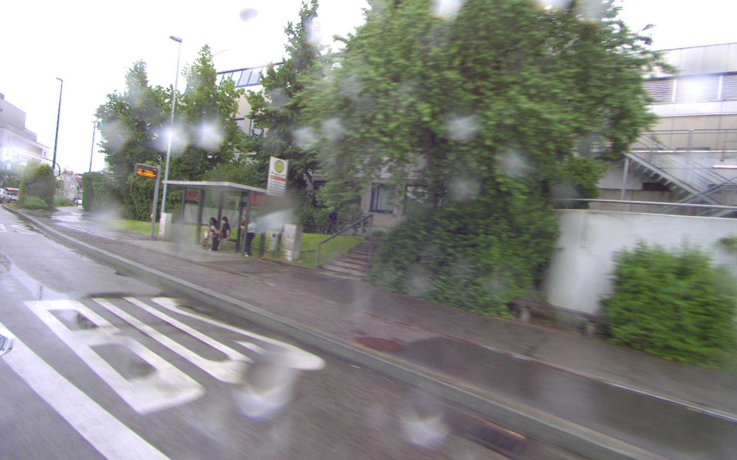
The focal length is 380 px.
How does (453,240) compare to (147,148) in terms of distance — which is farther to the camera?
(147,148)

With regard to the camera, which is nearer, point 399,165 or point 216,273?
point 399,165

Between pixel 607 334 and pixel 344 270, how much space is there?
7035mm

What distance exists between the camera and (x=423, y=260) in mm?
9627

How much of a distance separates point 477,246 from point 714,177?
49.3 feet

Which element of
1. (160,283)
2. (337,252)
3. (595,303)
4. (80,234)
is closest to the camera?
(160,283)

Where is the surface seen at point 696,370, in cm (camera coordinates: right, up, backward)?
(558, -215, -648)

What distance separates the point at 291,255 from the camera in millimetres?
13036

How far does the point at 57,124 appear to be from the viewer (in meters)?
38.0

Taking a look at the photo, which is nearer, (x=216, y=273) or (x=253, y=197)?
(x=216, y=273)

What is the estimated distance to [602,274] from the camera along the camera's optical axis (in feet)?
28.8

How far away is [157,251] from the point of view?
40.0ft

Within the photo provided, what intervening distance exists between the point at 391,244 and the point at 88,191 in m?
40.2

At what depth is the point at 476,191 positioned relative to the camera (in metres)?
8.68

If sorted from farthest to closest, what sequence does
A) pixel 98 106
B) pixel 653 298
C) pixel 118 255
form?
pixel 98 106 > pixel 118 255 > pixel 653 298

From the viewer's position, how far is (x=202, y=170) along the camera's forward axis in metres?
26.6

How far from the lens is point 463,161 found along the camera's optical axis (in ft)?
28.9

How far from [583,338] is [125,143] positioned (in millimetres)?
35044

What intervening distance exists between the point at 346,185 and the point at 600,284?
6.64 m

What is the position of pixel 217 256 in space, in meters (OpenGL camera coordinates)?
(-5.17, -0.52, -12.84)

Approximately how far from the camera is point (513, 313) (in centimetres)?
886

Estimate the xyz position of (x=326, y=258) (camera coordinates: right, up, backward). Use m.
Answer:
(-1.49, -0.61, -13.07)

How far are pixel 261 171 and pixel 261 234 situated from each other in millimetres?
10749
